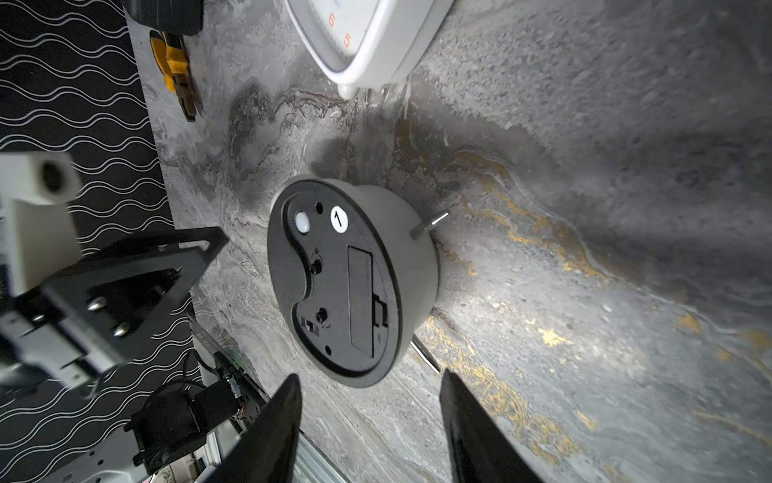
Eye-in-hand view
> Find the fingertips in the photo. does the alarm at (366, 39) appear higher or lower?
In the photo, the alarm at (366, 39) appears higher than the fingertips.
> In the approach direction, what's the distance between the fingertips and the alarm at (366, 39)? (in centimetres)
Close to 7.4 centimetres.
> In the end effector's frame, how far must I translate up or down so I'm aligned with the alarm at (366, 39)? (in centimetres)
The gripper should go 10.6 centimetres up.
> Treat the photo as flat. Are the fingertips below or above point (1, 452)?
In the photo, the fingertips are above point (1, 452).
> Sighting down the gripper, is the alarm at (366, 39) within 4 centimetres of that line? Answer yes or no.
no
